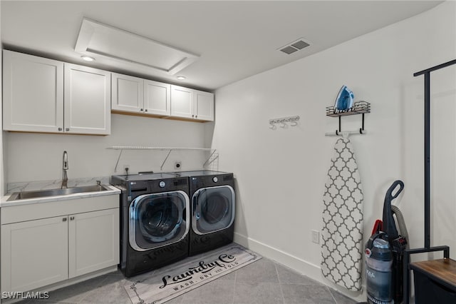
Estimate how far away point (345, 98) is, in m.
2.06
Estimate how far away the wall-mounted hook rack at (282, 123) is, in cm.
270.7
